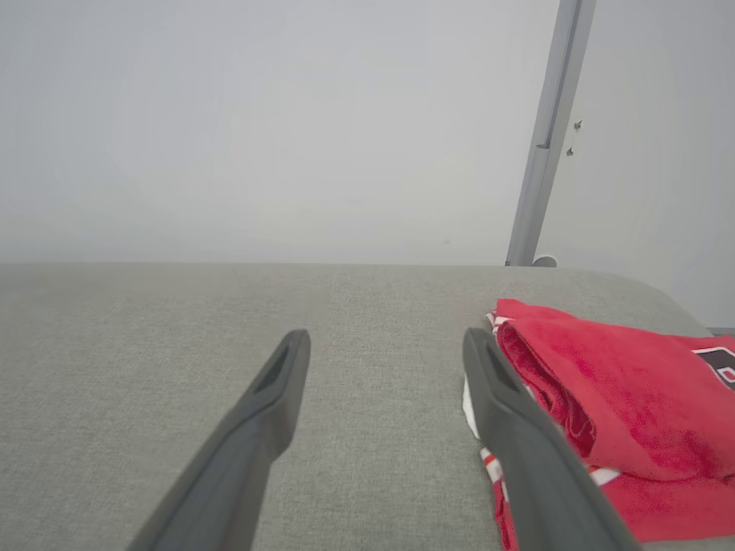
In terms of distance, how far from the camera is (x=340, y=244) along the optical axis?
63.3cm

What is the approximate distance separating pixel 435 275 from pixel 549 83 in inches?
15.58

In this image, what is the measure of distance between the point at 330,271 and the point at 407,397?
0.195 m

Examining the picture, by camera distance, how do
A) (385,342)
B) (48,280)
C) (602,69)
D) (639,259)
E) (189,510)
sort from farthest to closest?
(639,259) > (602,69) > (48,280) > (385,342) > (189,510)

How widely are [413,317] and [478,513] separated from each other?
0.173 m

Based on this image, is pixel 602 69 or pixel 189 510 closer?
pixel 189 510

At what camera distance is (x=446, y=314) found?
0.360 metres

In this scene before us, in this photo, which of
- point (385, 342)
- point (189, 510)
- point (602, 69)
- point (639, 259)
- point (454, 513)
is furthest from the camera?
point (639, 259)

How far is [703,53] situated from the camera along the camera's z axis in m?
0.553

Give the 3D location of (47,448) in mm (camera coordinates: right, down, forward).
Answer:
(-210, 114, 246)

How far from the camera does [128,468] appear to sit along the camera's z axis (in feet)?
0.770

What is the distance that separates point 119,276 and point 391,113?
0.400 meters

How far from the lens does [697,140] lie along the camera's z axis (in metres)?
0.615

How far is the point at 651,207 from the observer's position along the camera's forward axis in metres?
0.674

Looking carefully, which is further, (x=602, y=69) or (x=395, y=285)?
(x=602, y=69)

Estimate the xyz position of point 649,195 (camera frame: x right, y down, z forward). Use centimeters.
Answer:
(51.5, -14.6, 66.4)

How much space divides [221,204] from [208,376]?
0.374 meters

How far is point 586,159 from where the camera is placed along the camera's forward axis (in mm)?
636

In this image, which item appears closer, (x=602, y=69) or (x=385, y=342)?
(x=385, y=342)

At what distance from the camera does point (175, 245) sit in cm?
63.5

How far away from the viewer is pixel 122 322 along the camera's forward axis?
1.158 ft

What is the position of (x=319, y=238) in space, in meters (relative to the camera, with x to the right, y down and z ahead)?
(-0.077, -0.062, 0.628)

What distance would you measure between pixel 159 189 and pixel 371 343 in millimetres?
458
